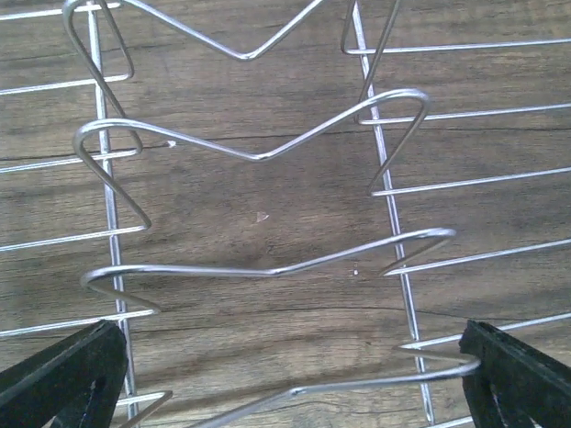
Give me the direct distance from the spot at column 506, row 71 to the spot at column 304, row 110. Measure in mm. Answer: 110 millimeters.
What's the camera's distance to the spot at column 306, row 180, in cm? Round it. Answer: 17 centimeters.
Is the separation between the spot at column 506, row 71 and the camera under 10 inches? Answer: Yes.
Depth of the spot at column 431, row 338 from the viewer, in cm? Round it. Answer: 17 centimeters.
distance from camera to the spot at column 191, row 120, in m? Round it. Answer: 0.17 meters.
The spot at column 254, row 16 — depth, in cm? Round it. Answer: 18 centimeters.
